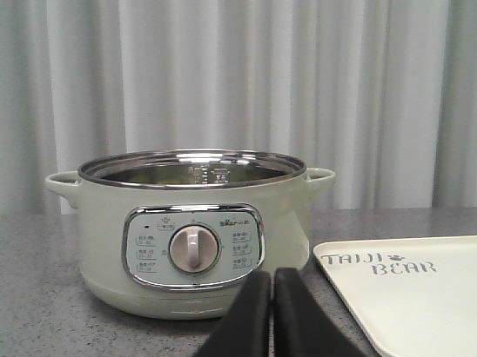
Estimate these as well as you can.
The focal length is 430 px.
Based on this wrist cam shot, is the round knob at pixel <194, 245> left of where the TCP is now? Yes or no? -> Yes
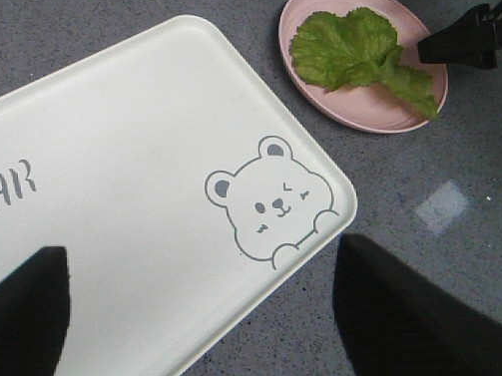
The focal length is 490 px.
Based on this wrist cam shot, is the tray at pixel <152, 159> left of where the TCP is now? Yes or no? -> Yes
